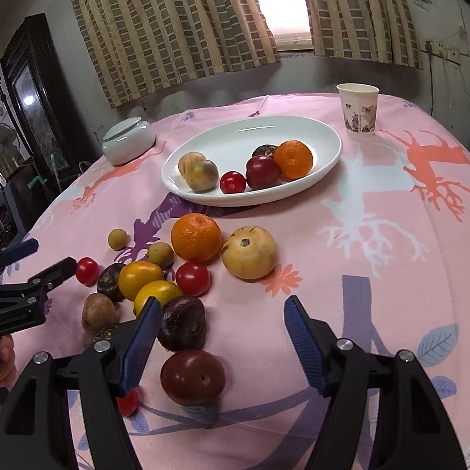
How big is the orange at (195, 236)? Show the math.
Real span ≈ 4.7 cm
Endpoints: (170, 235), (222, 239)
Span in the image = √((222 − 170)² + (239 − 235)²) = 52 px
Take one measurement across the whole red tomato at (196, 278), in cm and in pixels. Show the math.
Real span ≈ 2.9 cm
Endpoints: (175, 278), (210, 278)
Span in the image = 210 − 175 = 35 px
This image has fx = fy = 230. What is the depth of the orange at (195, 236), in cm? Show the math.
Distance = focal length × real span / span in the image = 230 × 4.7 / 52 = 20.8 cm
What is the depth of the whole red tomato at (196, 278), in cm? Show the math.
Distance = focal length × real span / span in the image = 230 × 2.9 / 35 = 19.1 cm
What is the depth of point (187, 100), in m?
0.99
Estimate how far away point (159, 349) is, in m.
0.16
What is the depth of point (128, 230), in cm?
28.9
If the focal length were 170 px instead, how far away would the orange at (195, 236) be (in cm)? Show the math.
Distance = focal length × real span / span in the image = 170 × 4.7 / 52 = 15.4 cm
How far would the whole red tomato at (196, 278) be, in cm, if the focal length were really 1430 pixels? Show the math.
Distance = focal length × real span / span in the image = 1430 × 2.9 / 35 = 118.5 cm
